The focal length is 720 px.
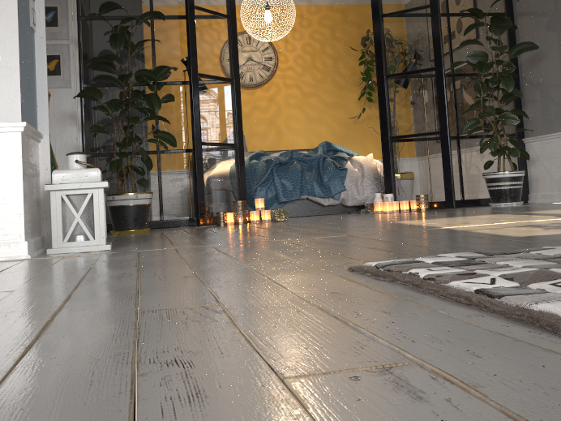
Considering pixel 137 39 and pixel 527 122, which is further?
pixel 527 122

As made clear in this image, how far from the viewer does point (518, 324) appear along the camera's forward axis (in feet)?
3.37

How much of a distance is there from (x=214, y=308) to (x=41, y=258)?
1.97m

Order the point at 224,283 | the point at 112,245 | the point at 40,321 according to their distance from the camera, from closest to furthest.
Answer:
1. the point at 40,321
2. the point at 224,283
3. the point at 112,245

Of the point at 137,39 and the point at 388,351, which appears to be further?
the point at 137,39

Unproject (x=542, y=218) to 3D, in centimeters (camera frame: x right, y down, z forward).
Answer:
(135, 4, 370)

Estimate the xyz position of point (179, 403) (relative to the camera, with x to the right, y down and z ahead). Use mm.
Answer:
(-101, 192, 742)

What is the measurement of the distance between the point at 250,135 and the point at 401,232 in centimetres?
567

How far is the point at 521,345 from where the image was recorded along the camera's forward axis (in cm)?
88

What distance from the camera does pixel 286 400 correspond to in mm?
726

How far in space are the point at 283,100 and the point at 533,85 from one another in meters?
3.39

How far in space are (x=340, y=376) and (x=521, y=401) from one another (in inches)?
8.3

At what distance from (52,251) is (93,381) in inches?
104

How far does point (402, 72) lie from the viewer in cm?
624

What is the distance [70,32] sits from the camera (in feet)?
18.8

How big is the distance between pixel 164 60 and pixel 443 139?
2469 millimetres

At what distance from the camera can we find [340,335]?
103 cm

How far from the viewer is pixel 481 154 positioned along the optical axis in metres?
6.57

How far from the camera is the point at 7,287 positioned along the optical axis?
2004 mm

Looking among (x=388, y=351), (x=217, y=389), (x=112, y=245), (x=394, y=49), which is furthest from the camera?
(x=394, y=49)

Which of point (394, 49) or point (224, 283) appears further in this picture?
point (394, 49)

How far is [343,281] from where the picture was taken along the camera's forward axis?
165 centimetres

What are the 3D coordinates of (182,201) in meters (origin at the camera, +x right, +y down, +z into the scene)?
(-0.83, -0.08, 6.06)
